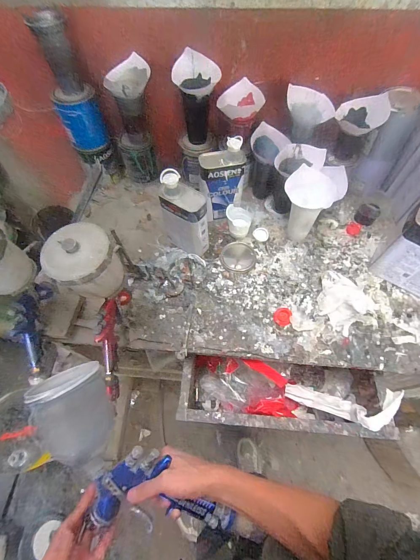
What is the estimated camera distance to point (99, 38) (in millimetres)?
624

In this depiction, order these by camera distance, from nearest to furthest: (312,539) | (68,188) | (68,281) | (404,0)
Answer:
(312,539) → (68,281) → (404,0) → (68,188)

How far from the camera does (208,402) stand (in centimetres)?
74.6

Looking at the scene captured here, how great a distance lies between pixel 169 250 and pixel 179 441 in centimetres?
99.9

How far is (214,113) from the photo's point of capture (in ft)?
2.308

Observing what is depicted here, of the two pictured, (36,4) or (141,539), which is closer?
(36,4)

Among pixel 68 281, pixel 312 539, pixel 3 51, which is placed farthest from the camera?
pixel 3 51

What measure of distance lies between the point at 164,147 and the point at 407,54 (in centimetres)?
63.5

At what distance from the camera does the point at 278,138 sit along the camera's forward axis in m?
0.748

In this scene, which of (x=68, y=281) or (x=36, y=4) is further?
(x=36, y=4)

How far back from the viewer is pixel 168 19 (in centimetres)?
60.1

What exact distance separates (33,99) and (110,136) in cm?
31.9

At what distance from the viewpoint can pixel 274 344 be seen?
0.628 metres

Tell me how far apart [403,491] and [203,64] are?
66.83 inches

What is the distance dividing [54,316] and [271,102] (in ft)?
2.524

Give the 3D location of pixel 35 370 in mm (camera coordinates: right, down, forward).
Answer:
(-381, 197, 592)

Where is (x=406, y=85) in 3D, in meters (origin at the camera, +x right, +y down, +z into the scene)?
(0.489, -0.485, 0.674)

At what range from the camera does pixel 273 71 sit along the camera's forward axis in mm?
676

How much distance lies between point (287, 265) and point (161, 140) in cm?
51.4

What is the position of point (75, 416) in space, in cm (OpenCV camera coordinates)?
(-17.4, 17.7, 35.0)

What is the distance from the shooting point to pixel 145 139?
78.8 centimetres

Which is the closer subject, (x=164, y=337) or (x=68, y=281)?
(x=68, y=281)

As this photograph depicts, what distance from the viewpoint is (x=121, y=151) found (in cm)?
81.5
